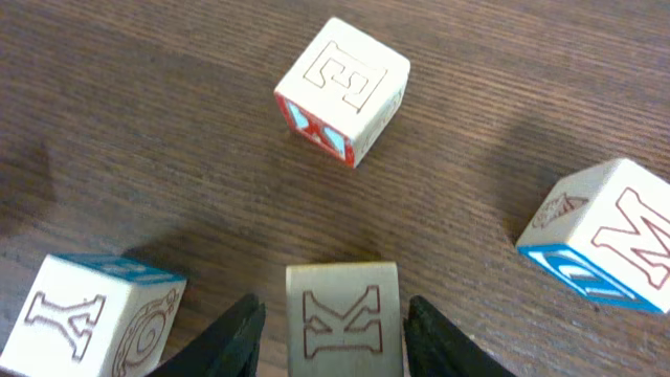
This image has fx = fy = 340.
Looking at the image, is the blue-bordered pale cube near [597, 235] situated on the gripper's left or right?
Right.
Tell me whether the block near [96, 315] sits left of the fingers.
Yep.
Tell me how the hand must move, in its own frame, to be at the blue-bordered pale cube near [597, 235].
Right by 7.2 cm / up by 2.2 cm / forward by 0.6 cm.
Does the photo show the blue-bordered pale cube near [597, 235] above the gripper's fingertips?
Yep.
